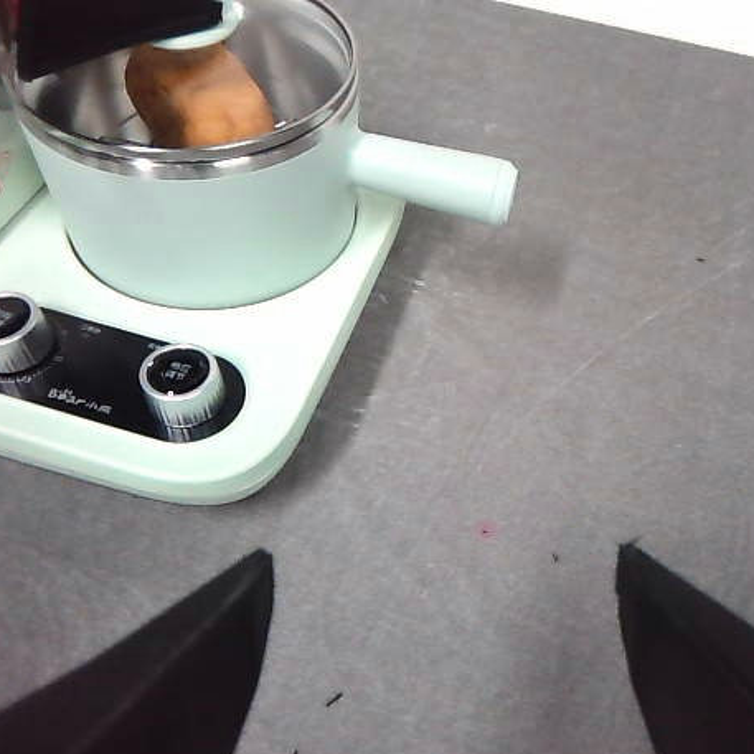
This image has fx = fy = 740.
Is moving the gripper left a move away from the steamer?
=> No.
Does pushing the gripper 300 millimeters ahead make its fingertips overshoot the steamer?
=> Yes.
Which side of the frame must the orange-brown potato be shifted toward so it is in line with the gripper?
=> Right.
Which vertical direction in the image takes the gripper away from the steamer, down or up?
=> Down.
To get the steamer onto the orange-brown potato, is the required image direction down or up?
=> Up.
